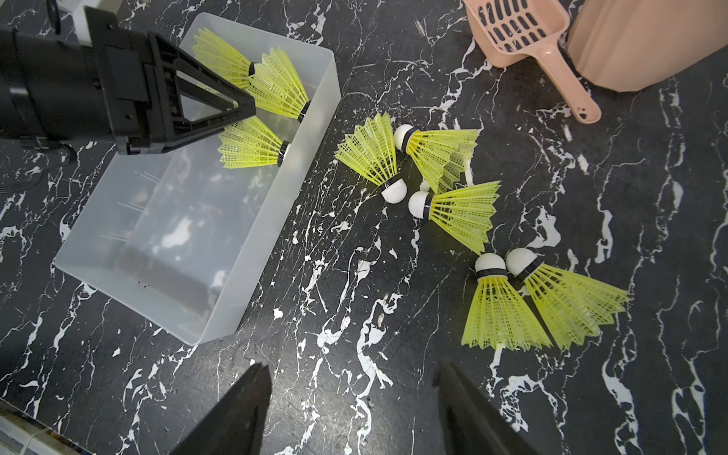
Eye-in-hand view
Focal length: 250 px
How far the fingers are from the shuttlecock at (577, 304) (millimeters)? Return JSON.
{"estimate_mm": 207}
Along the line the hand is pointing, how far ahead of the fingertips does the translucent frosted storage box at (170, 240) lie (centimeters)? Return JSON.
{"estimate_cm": 20}
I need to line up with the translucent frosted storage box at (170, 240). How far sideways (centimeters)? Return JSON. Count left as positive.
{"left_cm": 21}
